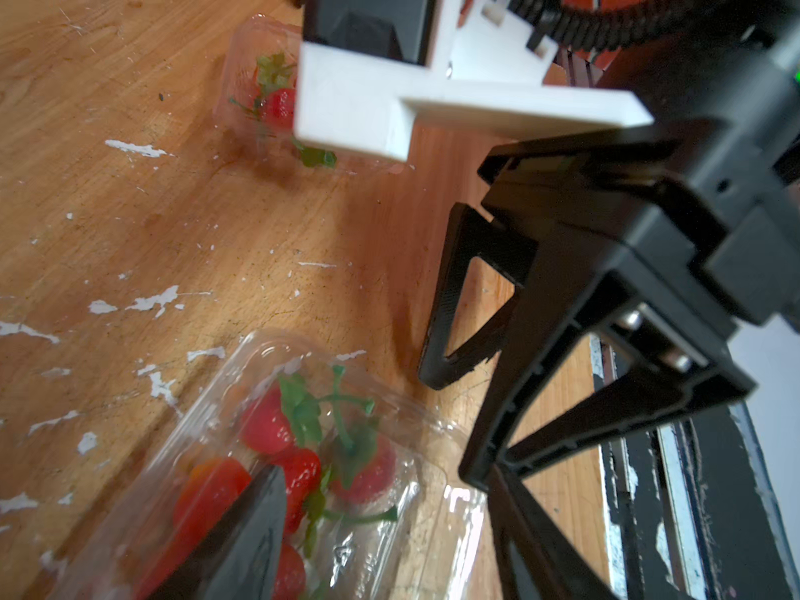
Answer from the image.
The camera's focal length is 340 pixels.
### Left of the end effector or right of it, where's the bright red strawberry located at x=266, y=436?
Left.

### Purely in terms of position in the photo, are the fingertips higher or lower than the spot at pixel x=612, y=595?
Higher.

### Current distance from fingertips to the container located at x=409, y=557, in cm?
Approximately 6.2cm.

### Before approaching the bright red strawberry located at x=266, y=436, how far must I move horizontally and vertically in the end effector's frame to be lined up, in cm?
4.9cm left, 2.3cm down.

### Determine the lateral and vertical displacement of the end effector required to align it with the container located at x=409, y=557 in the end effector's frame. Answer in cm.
0.9cm right, 6.0cm down.

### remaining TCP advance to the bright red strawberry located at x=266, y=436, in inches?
Approximately 1.4in.

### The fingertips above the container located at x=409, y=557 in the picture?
Yes.

